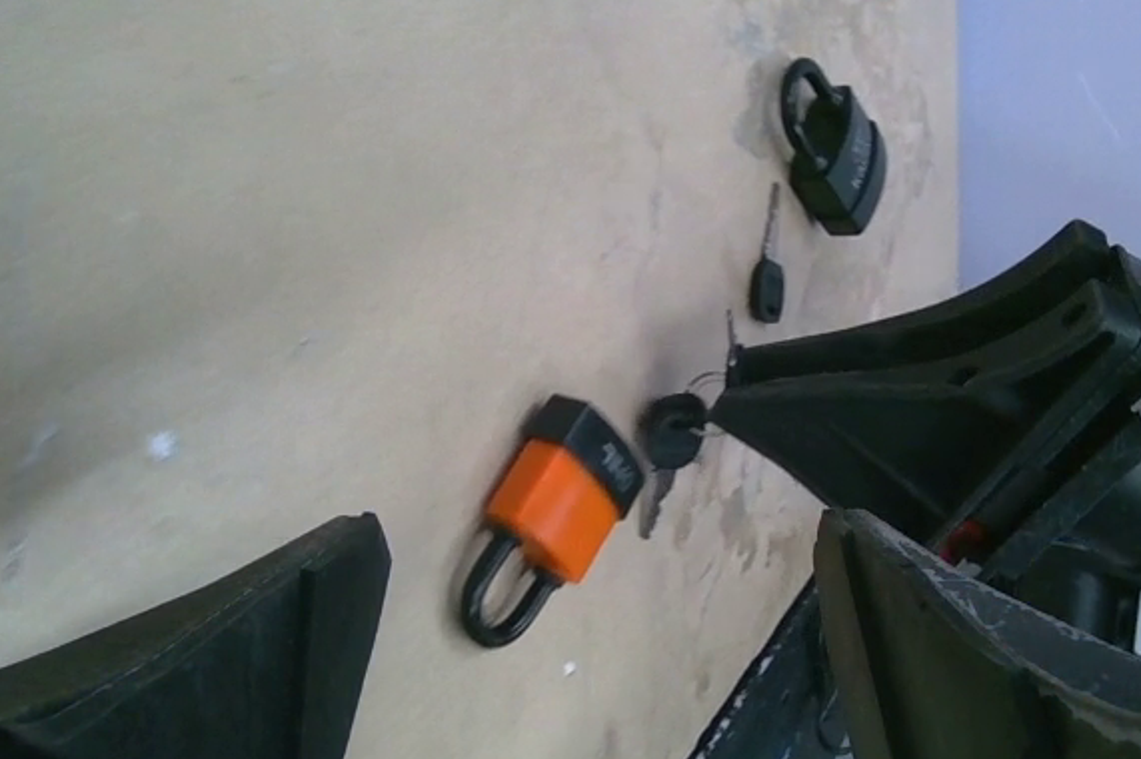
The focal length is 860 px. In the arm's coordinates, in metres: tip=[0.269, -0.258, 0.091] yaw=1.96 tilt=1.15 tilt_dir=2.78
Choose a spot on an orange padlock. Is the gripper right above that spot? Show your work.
Orange padlock: pixel (562, 502)
Spot straight below the gripper: (297, 472)
Error right in the picture: about 0.072 m
Error up in the picture: about -0.018 m
Picture right, in the arm's axes = (cos(yaw), sin(yaw)) = (cos(1.96), sin(1.96)) = (-0.379, 0.925)
Picture up, in the arm's axes = (-sin(yaw), cos(yaw)) = (-0.925, -0.379)
Move = error right * picture right + error up * picture up = 0.072 * (-0.379, 0.925) + (-0.018) * (-0.925, -0.379) = (-0.011, 0.073) m
Goal = tip + move = (0.269, -0.258) + (-0.011, 0.073) = (0.258, -0.185) m
Length of the move = sqrt((-0.011)^2 + 0.073^2) = 0.074 m
Lined up (within 0.02 m)? 0.074 >= 0.02, so no
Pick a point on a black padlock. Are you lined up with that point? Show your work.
Black padlock: pixel (838, 166)
Spot straight below the gripper: (297, 472)
Error right in the picture: about 0.264 m
Error up in the picture: about 0.100 m
Picture right, in the arm's axes = (cos(yaw), sin(yaw)) = (cos(1.96), sin(1.96)) = (-0.379, 0.925)
Picture up, in the arm's axes = (-sin(yaw), cos(yaw)) = (-0.925, -0.379)
Move = error right * picture right + error up * picture up = 0.264 * (-0.379, 0.925) + 0.100 * (-0.925, -0.379) = (-0.193, 0.206) m
Goal = tip + move = (0.269, -0.258) + (-0.193, 0.206) = (0.076, -0.052) m
Length of the move = sqrt((-0.193)^2 + 0.206^2) = 0.282 m
Lined up (within 0.02 m)? 0.282 >= 0.02, so no
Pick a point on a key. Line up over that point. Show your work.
Key: pixel (768, 272)
Spot straight below the gripper: (297, 472)
Error right in the picture: about 0.233 m
Error up in the picture: about 0.052 m
Picture right, in the arm's axes = (cos(yaw), sin(yaw)) = (cos(1.96), sin(1.96)) = (-0.379, 0.925)
Picture up, in the arm's axes = (-sin(yaw), cos(yaw)) = (-0.925, -0.379)
Move = error right * picture right + error up * picture up = 0.233 * (-0.379, 0.925) + 0.052 * (-0.925, -0.379) = (-0.136, 0.196) m
Goal = tip + move = (0.269, -0.258) + (-0.136, 0.196) = (0.133, -0.062) m
Length of the move = sqrt((-0.136)^2 + 0.196^2) = 0.239 m
Lined up to begin with (within 0.02 m)? 0.239 >= 0.02, so no
